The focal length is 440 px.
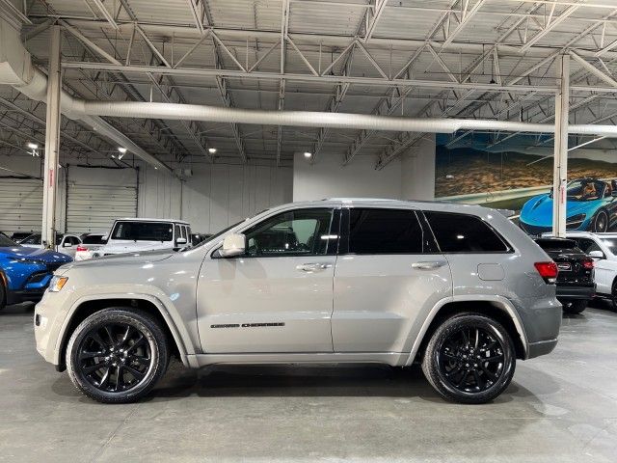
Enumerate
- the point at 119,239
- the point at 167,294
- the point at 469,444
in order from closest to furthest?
the point at 469,444
the point at 167,294
the point at 119,239

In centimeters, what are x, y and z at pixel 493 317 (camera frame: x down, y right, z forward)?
(80, 171, 412)

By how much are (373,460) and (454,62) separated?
12355mm

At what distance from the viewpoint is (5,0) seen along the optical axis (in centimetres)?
873

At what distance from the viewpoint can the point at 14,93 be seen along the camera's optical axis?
15523mm

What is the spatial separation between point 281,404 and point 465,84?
33.9ft

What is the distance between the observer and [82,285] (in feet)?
12.5

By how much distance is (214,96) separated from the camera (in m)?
15.4

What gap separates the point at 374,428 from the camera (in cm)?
344

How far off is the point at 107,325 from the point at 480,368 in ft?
10.9

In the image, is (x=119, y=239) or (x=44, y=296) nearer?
(x=44, y=296)

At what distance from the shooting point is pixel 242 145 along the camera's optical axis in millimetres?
22188

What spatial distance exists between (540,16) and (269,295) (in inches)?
377

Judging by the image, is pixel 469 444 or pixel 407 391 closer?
pixel 469 444

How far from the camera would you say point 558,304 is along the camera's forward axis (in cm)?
410

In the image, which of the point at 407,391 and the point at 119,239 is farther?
the point at 119,239

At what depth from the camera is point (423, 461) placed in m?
2.97

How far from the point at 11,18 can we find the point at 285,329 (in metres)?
9.56

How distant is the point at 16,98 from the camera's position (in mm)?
15734

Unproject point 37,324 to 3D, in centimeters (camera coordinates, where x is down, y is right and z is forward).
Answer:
(83, -242, 397)

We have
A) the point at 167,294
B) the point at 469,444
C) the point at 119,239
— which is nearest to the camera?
the point at 469,444

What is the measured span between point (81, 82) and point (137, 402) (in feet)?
44.6

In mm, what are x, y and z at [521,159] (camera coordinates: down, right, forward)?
(-3214, 9513, 19906)
